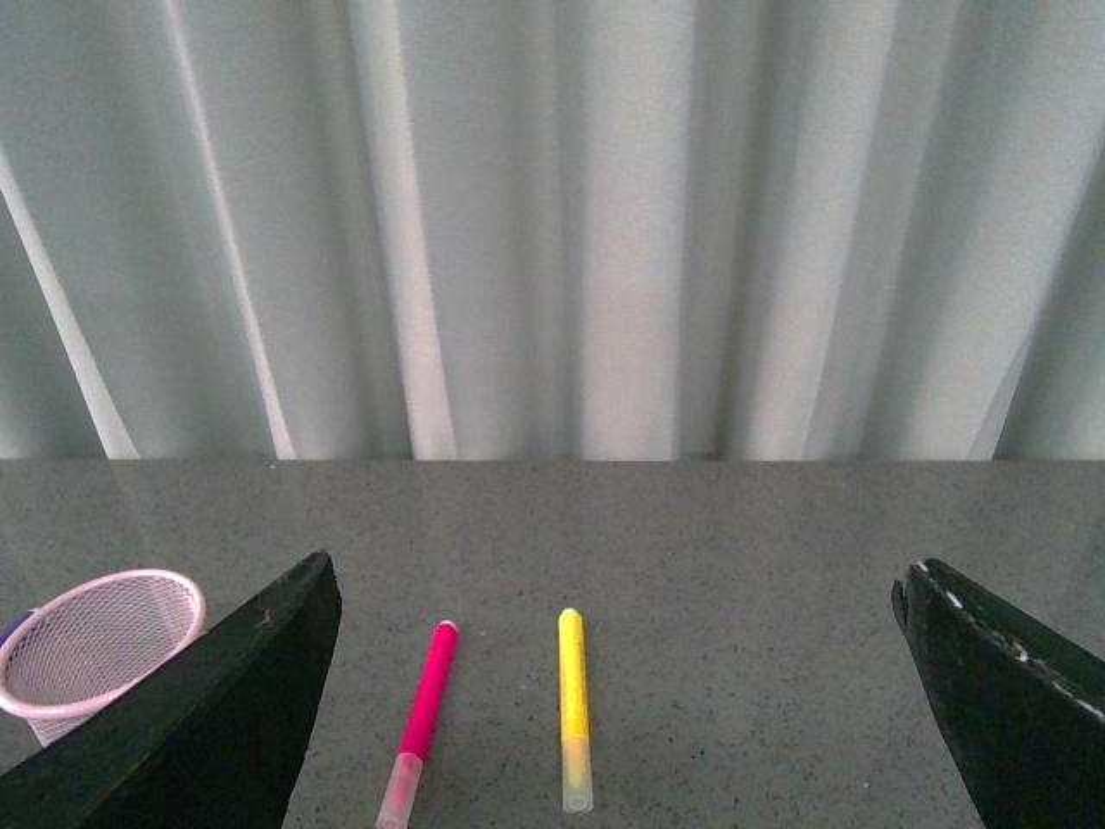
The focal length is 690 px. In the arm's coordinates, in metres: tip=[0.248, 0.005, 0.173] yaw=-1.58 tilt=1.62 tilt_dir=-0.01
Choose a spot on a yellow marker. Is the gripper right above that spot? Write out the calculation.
Yellow marker: pixel (574, 665)
Spot straight below the gripper: below the image
Offset right in the image: about -0.004 m
Offset up in the image: about 0.230 m
Image right, in the arm's axes = (cos(yaw), sin(yaw)) = (cos(-1.58), sin(-1.58)) = (-0.009, -1.000)
Image up, in the arm's axes = (-sin(yaw), cos(yaw)) = (1.000, -0.009)
Move = offset right * image right + offset up * image up = -0.004 * (-0.009, -1.000) + 0.230 * (1.000, -0.009) = (0.230, 0.002) m
New position = tip + move = (0.248, 0.005) + (0.230, 0.002) = (0.478, 0.007) m
Length of the move = sqrt(0.230^2 + 0.002^2) = 0.230 m
Lined up (within 0.02 m)? 0.230 >= 0.02, so no
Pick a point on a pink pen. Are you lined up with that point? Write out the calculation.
Pink pen: pixel (401, 798)
Spot straight below the gripper: below the image
Offset right in the image: about -0.096 m
Offset up in the image: about 0.148 m
Image right, in the arm's axes = (cos(yaw), sin(yaw)) = (cos(-1.58), sin(-1.58)) = (-0.009, -1.000)
Image up, in the arm's axes = (-sin(yaw), cos(yaw)) = (1.000, -0.009)
Move = offset right * image right + offset up * image up = -0.096 * (-0.009, -1.000) + 0.148 * (1.000, -0.009) = (0.149, 0.095) m
New position = tip + move = (0.248, 0.005) + (0.149, 0.095) = (0.397, 0.100) m
Length of the move = sqrt(0.149^2 + 0.095^2) = 0.177 m
Lined up (within 0.02 m)? 0.177 >= 0.02, so no
